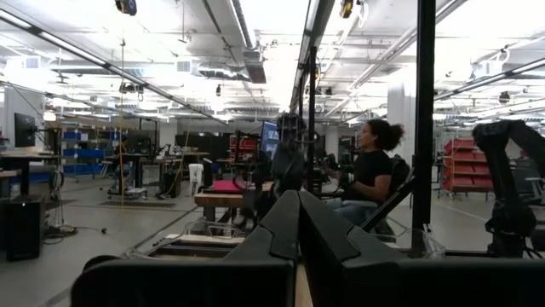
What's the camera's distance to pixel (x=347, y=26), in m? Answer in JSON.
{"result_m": 3.745}
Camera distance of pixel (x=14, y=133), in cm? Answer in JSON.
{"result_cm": 334.2}
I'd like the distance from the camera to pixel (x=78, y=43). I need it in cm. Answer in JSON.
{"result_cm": 437.4}
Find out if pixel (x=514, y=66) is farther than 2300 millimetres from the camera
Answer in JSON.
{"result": true}
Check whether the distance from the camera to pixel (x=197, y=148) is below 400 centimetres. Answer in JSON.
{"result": false}
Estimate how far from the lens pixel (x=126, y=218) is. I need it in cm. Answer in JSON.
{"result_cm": 408.6}
